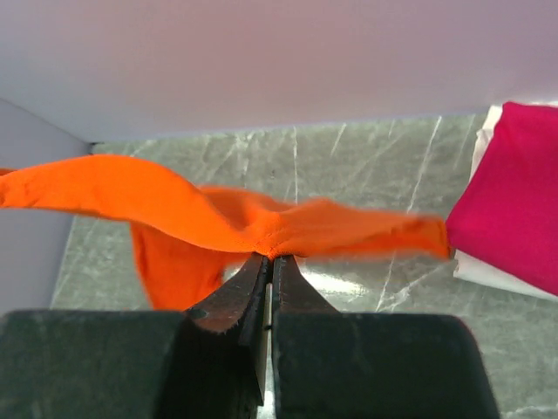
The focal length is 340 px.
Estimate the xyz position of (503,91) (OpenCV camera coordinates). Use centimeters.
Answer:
(28.7, -15.4, 44.8)

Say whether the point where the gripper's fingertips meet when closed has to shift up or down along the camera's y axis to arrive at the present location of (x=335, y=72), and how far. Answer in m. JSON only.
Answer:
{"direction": "up", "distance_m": 0.202}

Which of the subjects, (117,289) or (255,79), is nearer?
(255,79)

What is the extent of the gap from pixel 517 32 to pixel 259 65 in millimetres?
302

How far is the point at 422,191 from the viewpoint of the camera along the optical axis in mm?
504

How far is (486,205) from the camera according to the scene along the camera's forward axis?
41.6cm

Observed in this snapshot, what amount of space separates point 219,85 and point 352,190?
266mm

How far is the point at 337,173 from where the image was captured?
56.5cm

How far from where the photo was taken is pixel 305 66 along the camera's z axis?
45.9 cm

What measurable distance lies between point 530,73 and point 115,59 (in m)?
0.561

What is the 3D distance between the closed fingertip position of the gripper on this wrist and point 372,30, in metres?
0.333

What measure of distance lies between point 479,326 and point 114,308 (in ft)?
2.096

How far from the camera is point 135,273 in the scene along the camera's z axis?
0.679 metres

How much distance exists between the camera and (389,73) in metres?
0.448

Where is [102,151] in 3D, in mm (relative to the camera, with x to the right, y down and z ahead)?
(-442, -136, 820)

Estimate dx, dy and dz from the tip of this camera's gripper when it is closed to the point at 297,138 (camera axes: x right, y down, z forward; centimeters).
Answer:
(2.6, -14.3, 46.4)

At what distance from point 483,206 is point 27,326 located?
18.47 inches

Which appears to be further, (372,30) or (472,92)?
(472,92)

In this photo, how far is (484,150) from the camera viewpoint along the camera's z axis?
445 millimetres

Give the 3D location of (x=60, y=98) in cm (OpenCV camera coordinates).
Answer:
(-43.5, -21.2, 65.4)

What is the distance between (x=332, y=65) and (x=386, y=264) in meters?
0.285

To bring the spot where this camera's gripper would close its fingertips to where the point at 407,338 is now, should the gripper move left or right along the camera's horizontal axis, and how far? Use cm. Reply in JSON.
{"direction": "right", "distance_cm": 1.7}

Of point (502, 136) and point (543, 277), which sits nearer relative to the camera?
point (543, 277)

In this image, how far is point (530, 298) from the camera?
0.420 m

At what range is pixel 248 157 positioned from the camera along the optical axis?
644 millimetres

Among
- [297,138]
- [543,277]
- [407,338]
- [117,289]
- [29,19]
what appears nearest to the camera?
[407,338]

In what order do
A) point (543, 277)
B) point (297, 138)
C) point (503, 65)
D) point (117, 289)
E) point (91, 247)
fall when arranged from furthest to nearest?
point (91, 247)
point (117, 289)
point (297, 138)
point (503, 65)
point (543, 277)
